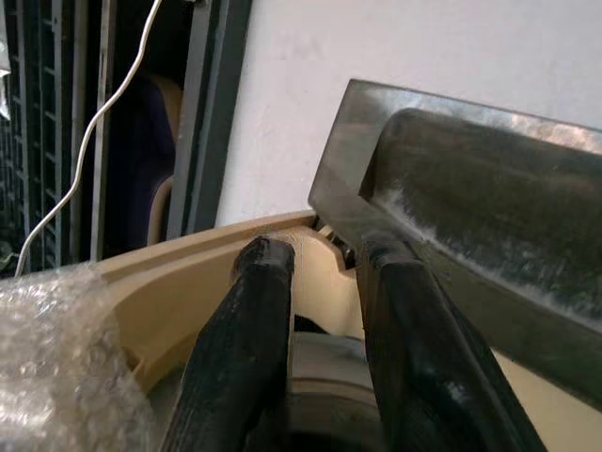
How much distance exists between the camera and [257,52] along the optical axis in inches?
26.33

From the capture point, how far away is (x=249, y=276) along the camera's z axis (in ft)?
0.237

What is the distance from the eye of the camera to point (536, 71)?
419 millimetres

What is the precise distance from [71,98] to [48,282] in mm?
1362

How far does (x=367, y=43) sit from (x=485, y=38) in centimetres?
16.1

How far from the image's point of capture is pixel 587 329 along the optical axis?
255 mm

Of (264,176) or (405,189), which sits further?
(264,176)

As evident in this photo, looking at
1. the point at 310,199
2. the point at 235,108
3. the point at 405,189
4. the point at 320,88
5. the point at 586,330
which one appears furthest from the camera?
the point at 235,108

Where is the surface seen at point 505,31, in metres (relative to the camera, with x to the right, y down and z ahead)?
(0.233, -0.217, 0.436)

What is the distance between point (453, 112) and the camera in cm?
32.5

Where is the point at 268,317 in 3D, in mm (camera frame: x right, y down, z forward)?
(-6, 16, 64)

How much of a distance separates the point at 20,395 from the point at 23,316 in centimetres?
3.9

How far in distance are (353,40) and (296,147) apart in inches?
7.04

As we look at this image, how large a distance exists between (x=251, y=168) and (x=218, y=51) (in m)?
0.222

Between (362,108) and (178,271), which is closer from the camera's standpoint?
(178,271)

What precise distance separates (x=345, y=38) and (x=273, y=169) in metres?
0.233

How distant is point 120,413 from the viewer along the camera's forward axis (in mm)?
191

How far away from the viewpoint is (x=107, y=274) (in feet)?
0.801

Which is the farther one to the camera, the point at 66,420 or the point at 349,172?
the point at 349,172

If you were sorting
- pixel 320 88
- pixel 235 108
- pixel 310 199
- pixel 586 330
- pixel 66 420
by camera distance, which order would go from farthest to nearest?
1. pixel 235 108
2. pixel 320 88
3. pixel 310 199
4. pixel 586 330
5. pixel 66 420

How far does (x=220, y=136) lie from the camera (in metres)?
0.743

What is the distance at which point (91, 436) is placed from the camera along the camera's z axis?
17.0cm

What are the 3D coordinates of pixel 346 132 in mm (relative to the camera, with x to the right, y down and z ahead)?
(45, -90, 386)
